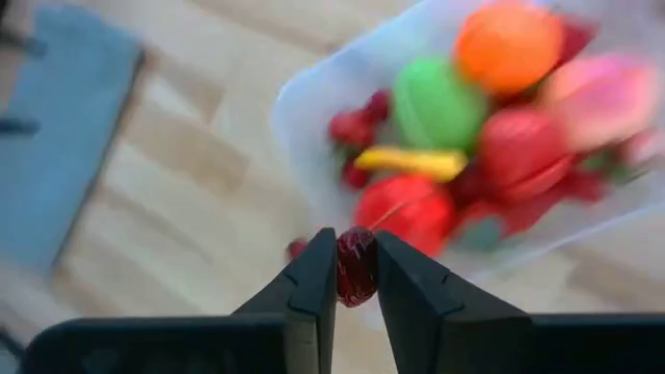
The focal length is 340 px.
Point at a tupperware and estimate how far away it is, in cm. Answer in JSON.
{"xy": [313, 104], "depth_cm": 26.2}
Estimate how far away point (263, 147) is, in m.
0.271
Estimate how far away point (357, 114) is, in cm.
22.9
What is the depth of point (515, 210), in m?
0.185
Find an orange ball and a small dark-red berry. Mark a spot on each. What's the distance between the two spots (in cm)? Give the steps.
Orange ball: pixel (506, 44), depth: about 17.6 cm
Small dark-red berry: pixel (355, 266), depth: about 9.8 cm
Difference in the image plane: about 12.9 cm
Depth difference = 17.6 - 9.8 = 7.8 cm
Distance = sqrt(difference in the image plane^2 + depth difference^2) = sqrt(12.9^2 + 7.8^2) = 15.1 cm
